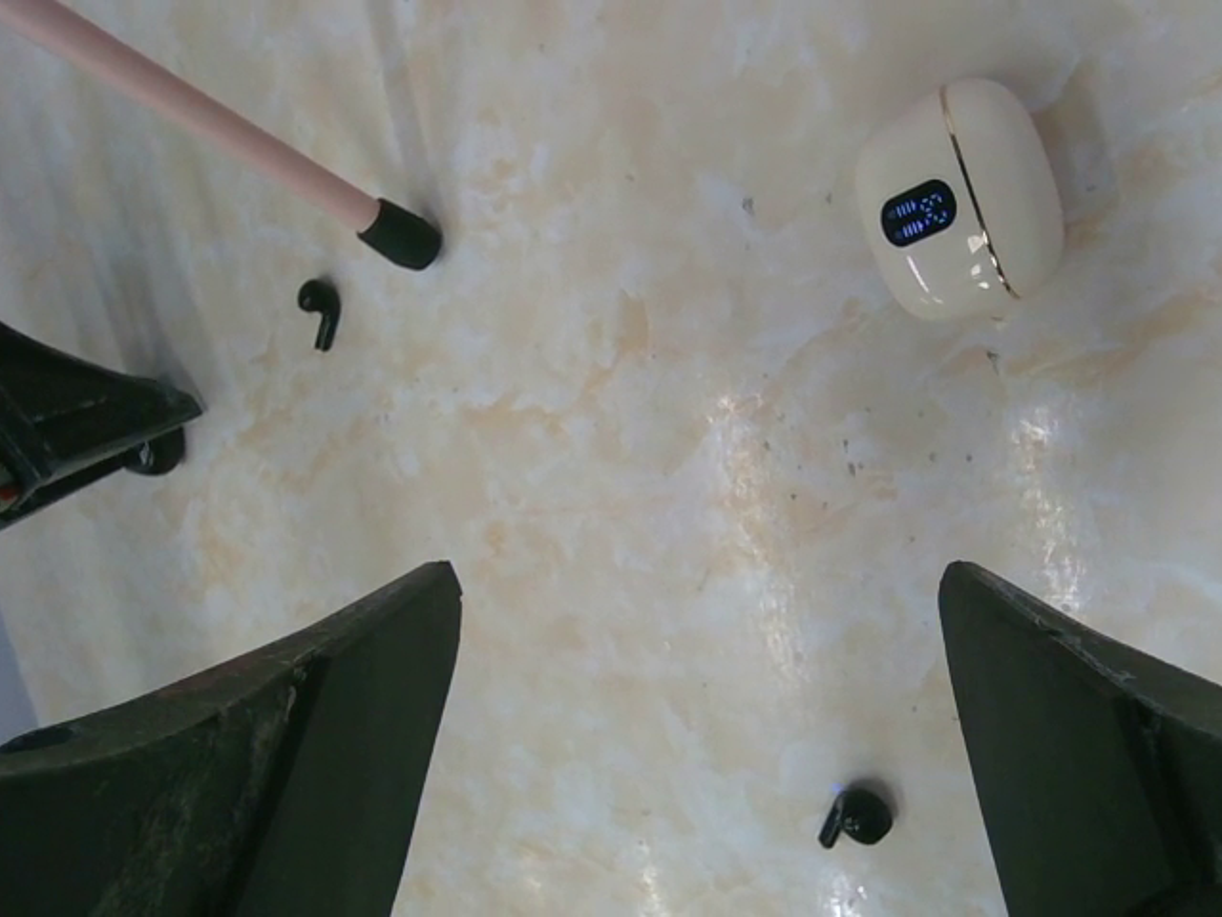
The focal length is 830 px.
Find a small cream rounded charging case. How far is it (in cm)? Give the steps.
Location: (955, 172)
Edge pixels: (916, 104), (1007, 310)
Size in the image = √((1007 − 916)² + (310 − 104)²) = 225 px
Actual size ≈ 5.4 cm
Depth = focal length × actual size ÷ size in the image = 830 × 5.4 ÷ 225 = 19.9 cm
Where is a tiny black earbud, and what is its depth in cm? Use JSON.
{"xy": [319, 297], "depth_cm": 34.5}
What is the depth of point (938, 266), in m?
0.199
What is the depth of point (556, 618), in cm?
32.5
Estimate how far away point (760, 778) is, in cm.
29.0
